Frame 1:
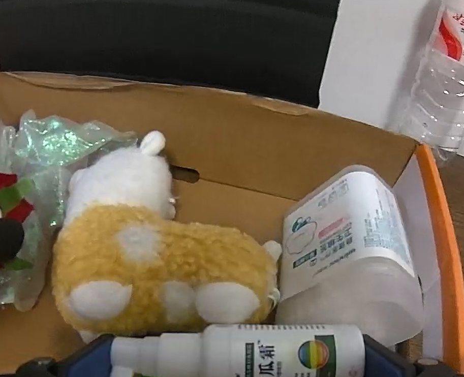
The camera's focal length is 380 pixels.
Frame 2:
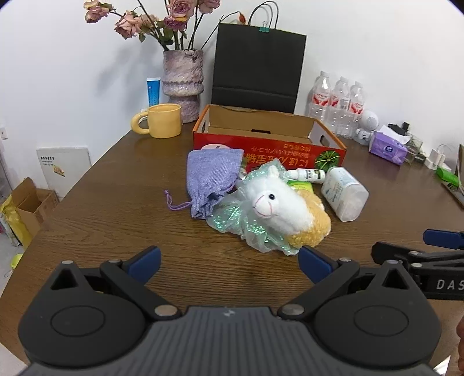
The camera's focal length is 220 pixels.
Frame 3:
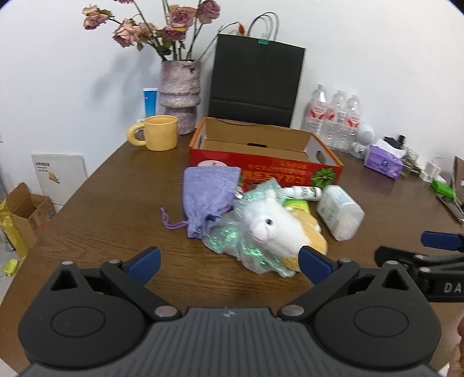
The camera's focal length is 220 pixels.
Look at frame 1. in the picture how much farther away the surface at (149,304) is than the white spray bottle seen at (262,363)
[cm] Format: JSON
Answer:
{"answer_cm": 3.4}
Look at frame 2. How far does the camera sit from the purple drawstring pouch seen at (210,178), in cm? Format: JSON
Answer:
{"answer_cm": 31.2}
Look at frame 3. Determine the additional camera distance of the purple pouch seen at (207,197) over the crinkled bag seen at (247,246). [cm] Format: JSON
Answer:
{"answer_cm": 5.8}
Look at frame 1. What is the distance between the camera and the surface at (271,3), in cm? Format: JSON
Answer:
{"answer_cm": 19.5}
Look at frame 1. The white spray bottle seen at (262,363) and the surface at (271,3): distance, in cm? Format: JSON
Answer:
{"answer_cm": 18.2}
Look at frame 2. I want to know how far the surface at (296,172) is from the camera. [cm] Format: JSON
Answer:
{"answer_cm": 40.7}
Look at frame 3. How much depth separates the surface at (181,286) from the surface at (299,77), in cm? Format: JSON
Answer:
{"answer_cm": 28.7}
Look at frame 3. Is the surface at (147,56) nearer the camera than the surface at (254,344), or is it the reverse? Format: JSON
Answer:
{"answer": "surface at (254,344)"}
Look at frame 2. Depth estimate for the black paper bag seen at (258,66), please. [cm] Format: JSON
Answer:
{"answer_cm": 53.2}
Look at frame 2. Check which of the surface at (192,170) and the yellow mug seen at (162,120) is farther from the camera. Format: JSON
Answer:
{"answer": "yellow mug seen at (162,120)"}
